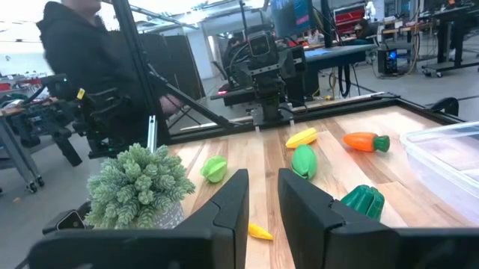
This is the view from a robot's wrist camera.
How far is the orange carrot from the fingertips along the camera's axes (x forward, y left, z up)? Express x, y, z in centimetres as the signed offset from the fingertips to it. (37.6, -23.5, 0.8)
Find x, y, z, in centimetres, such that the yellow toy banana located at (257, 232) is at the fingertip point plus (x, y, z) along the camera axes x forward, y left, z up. (22.6, -1.2, -11.4)
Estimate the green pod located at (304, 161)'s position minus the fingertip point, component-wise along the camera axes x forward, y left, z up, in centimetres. (33.4, -10.6, -2.7)
